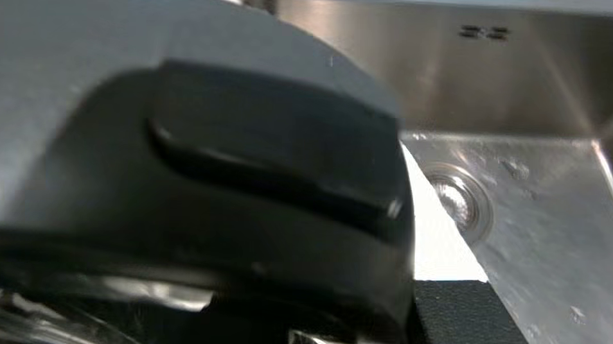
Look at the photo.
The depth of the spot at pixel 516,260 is 502 mm.
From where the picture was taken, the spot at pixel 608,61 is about 459 mm away.
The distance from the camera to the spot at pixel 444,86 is 490 mm.
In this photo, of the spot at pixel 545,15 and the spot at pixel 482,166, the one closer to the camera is the spot at pixel 545,15.
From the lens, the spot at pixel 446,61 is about 457 mm away.
